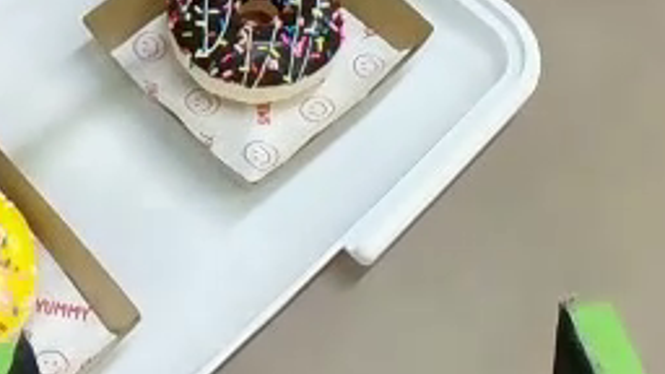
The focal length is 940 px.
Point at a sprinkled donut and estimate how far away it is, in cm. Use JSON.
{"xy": [253, 14], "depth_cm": 49.3}
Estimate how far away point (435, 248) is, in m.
0.475
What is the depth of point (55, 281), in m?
0.432
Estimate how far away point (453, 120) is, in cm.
50.4
